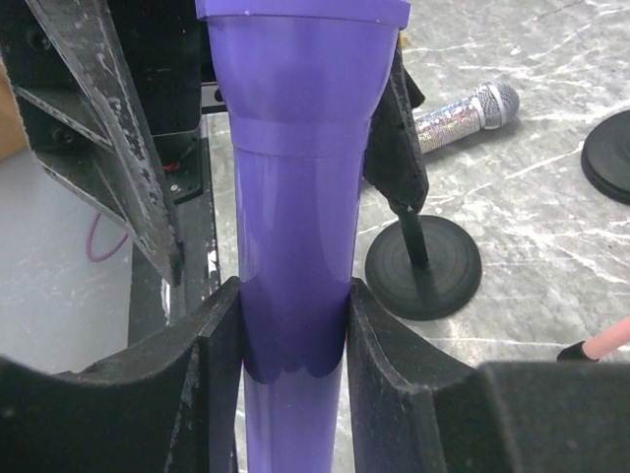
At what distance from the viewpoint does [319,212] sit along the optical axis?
10.5 centimetres

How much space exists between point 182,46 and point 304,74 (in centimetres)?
8.7

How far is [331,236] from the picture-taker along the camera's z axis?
11.0 cm

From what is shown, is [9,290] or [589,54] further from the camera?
[9,290]

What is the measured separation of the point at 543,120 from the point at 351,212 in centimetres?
44.7

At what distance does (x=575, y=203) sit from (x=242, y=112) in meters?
0.405

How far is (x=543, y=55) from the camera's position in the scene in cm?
52.1

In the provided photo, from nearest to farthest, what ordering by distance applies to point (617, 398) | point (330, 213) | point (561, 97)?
point (617, 398) → point (330, 213) → point (561, 97)

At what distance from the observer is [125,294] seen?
1.726ft

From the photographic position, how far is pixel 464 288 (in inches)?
15.15

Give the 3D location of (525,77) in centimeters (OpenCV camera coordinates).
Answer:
(25.3, -19.1, 51.2)

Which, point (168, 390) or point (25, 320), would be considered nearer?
point (168, 390)

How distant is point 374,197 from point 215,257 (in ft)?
0.666

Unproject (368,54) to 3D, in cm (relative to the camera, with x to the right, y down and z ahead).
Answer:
(1.1, -3.9, 9.1)

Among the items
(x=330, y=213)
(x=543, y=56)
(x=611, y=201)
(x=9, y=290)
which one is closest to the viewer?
(x=330, y=213)

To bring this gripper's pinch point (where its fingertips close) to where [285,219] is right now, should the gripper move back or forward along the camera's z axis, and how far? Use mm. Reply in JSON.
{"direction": "back", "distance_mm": 44}

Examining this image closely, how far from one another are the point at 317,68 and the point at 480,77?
0.522 metres

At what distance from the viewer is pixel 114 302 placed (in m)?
0.523

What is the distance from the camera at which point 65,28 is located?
0.329ft

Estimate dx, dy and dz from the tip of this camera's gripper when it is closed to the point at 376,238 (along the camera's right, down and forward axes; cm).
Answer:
(7.0, -1.6, 29.1)

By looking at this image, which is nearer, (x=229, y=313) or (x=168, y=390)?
(x=168, y=390)

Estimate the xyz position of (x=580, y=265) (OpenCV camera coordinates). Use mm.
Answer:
(232, 25, 372)

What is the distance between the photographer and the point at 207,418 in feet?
0.280

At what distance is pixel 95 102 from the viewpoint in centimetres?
10.1

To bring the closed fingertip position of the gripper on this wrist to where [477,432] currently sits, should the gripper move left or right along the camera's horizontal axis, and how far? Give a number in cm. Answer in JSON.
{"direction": "right", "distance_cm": 2.0}

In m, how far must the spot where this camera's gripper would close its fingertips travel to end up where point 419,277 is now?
0.271

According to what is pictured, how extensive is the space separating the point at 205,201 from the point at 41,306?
25.9 centimetres
